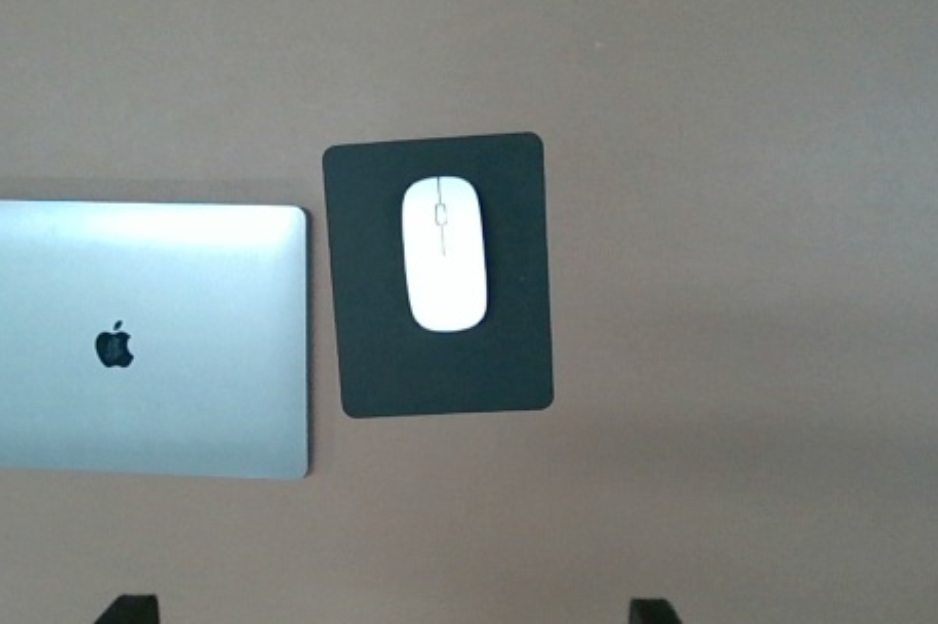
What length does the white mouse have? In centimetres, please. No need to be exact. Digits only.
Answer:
11
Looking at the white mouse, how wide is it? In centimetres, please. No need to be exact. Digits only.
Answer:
6
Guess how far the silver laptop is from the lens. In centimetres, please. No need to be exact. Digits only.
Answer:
61
